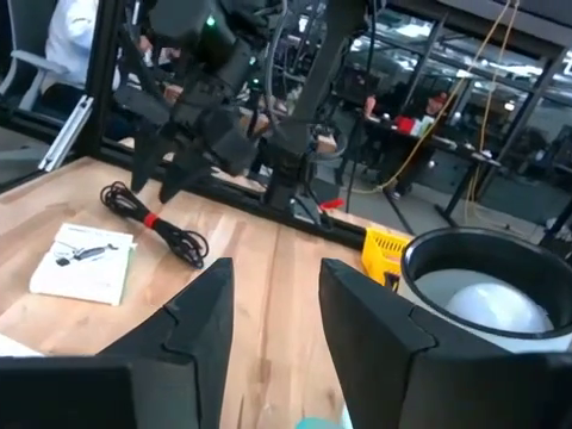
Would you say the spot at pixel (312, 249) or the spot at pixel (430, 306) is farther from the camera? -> The spot at pixel (312, 249)
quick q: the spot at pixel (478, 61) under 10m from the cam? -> Yes
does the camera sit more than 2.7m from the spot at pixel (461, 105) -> Yes
